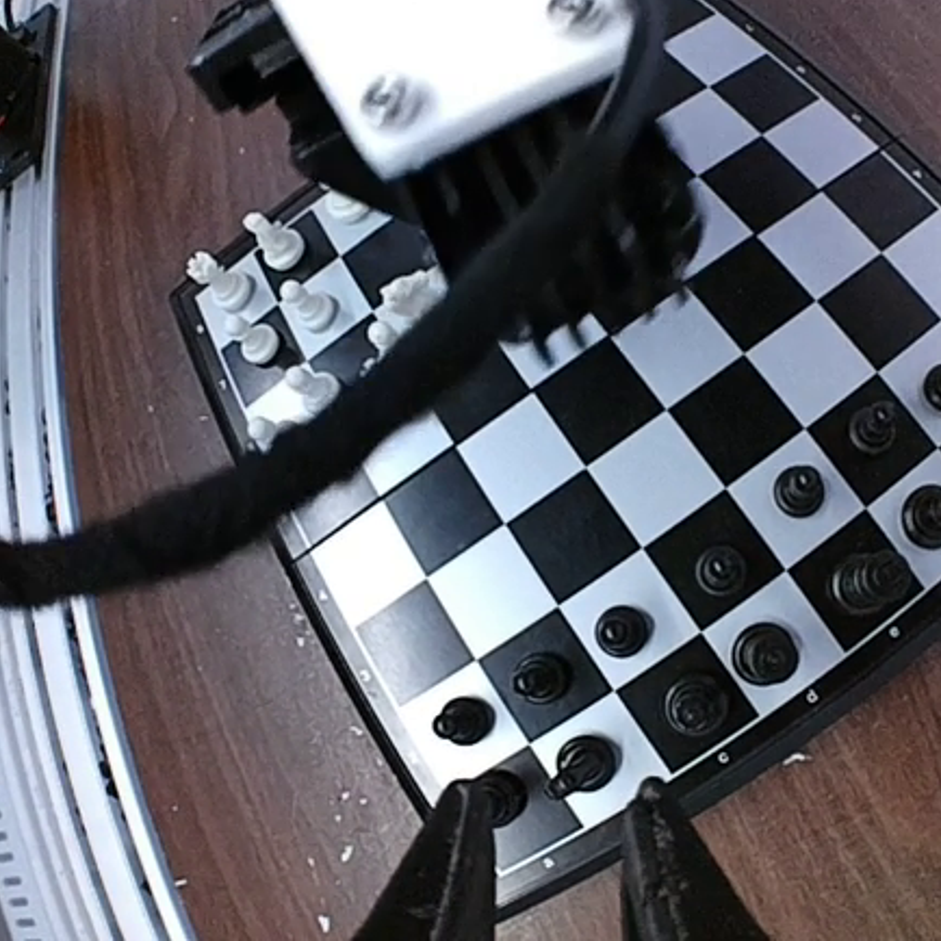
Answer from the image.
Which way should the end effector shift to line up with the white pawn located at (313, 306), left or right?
That's left.
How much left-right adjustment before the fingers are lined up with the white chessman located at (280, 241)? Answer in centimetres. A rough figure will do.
11 cm to the left, roughly.
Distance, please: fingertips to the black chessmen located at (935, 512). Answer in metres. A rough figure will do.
roughly 0.16 m
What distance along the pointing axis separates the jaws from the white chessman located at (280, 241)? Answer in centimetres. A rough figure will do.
Roughly 22 cm.
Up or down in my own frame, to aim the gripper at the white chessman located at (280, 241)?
The gripper should go up.
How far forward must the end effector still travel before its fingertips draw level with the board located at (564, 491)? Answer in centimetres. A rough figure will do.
The board located at (564, 491) is 14 cm ahead.
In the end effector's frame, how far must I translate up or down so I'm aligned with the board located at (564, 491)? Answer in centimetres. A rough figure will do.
Shift 3 cm down.
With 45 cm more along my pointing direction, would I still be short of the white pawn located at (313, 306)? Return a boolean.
False
